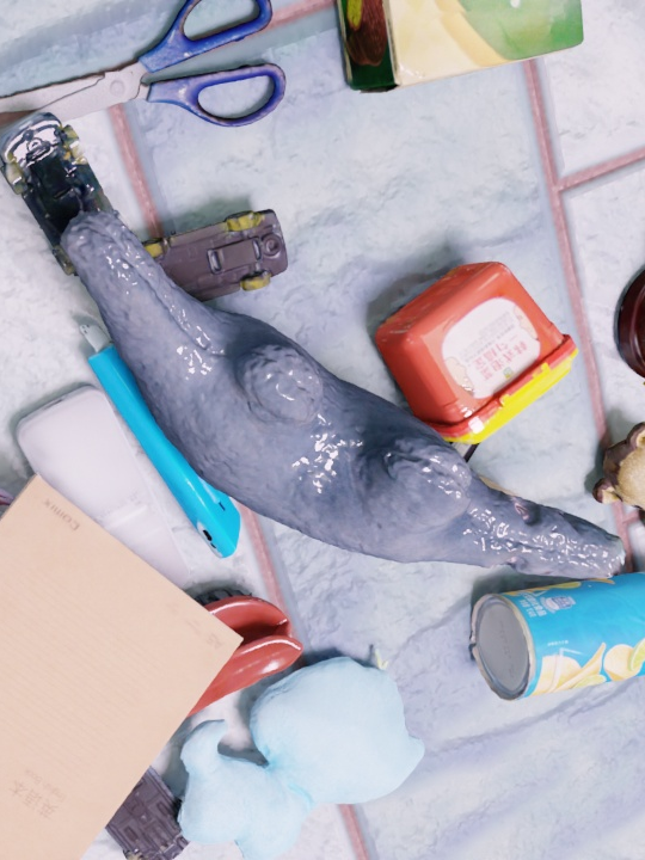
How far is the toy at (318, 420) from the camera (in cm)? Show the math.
Opposite edges: (65, 228), (610, 577)
True span ~ 34.9 cm
Span in pixels = sqrt((610 - 65)**2 + (577 - 228)**2) = 647 px
Focal length ~ 1100 px
Depth = focal length * true span / span in pixels = 1100 * 34.9 / 647 = 59.3 cm
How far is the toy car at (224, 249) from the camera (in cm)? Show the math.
Opposite edges: (156, 261), (280, 224)
True span ~ 7.1 cm
Span in pixels = sqrt((280 - 156)**2 + (261 - 224)**2) = 129 px
Depth = focal length * true span / span in pixels = 1100 * 7.1 / 129 = 60.5 cm
